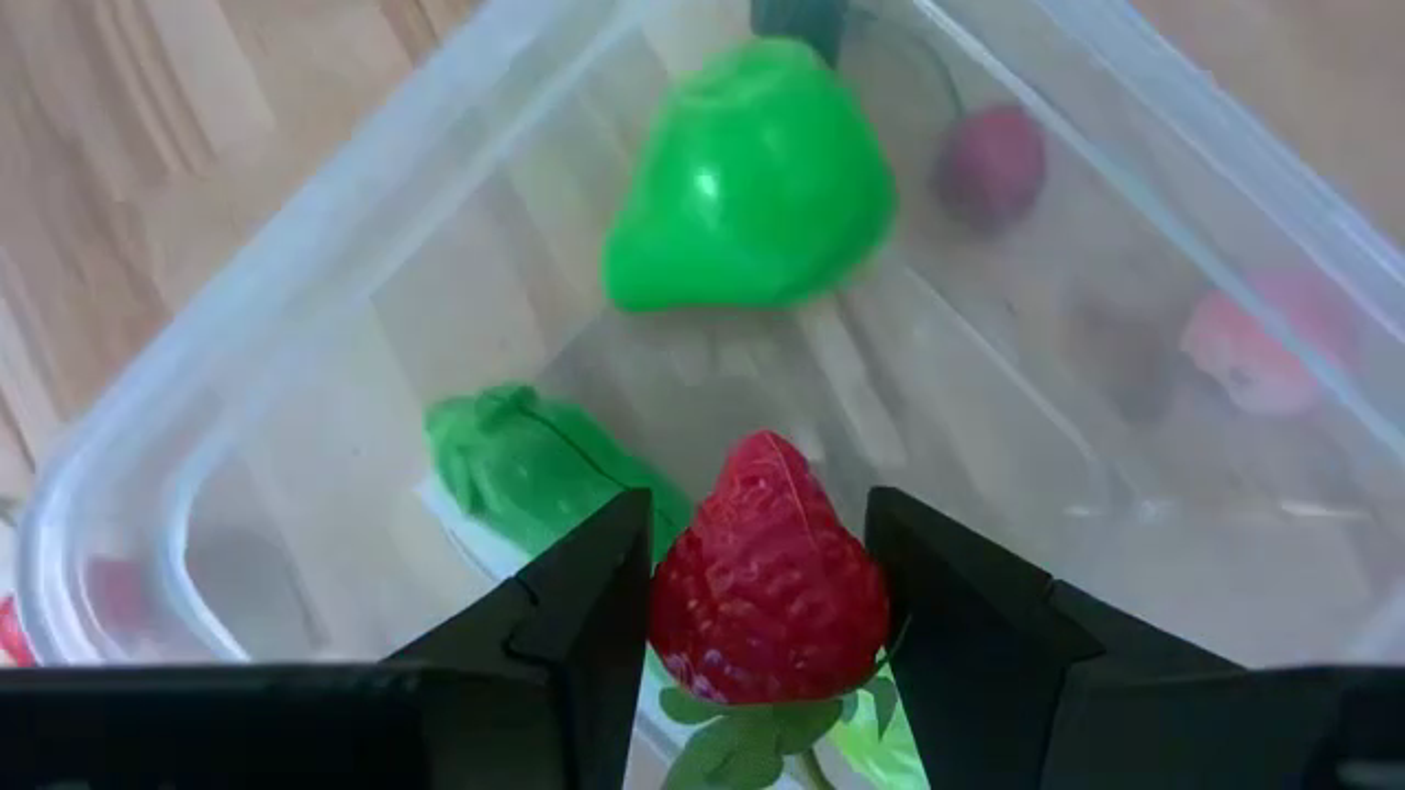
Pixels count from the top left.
Input: Tell me the distance from the viewpoint to the red strawberry at <769, 606>.
Output: About 0.084 m.
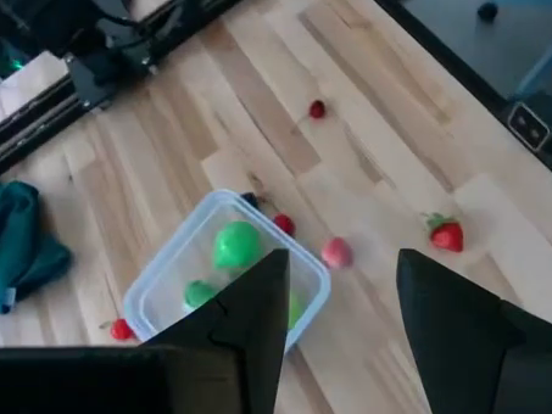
Input: Tell me the distance from the viewpoint to the strawberry at <446, 235>.
Output: About 0.388 m.
